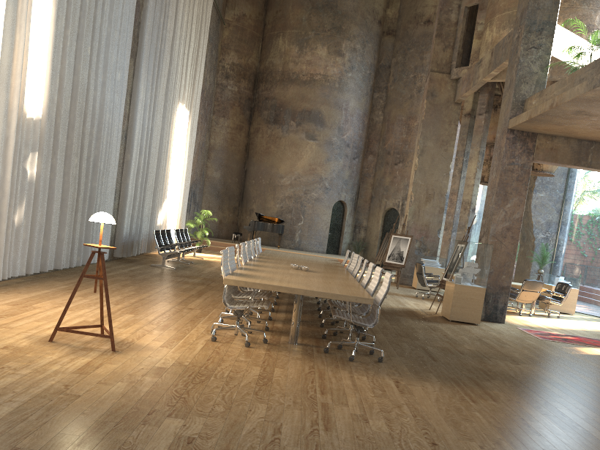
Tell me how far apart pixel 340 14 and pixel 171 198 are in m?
11.5

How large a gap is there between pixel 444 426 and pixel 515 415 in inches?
40.4

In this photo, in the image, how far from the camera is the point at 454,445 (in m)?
4.53

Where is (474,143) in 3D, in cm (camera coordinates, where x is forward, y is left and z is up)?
(1909, -511, 236)

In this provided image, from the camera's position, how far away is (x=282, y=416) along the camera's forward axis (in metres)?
4.68

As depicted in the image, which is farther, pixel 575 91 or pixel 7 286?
pixel 575 91

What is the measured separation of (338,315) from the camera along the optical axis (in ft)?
23.5

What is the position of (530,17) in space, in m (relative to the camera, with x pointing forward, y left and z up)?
(12.91, -4.48, 4.01)

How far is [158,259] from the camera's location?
55.1 feet

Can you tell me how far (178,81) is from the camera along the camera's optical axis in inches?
742

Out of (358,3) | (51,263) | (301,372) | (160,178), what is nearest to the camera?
(301,372)

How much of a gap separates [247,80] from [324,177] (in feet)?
17.2

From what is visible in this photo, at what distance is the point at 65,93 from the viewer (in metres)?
10.7

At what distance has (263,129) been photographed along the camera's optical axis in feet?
89.0

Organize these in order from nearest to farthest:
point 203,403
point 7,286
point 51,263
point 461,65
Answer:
1. point 203,403
2. point 7,286
3. point 51,263
4. point 461,65

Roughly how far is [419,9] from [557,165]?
15898mm

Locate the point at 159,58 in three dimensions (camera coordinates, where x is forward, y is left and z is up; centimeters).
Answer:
(1637, 347, 406)

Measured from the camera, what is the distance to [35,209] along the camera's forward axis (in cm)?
990

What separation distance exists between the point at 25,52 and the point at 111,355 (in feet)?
16.9

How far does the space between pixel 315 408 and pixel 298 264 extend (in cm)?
573

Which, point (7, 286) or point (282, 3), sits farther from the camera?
point (282, 3)

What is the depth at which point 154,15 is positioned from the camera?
1553cm
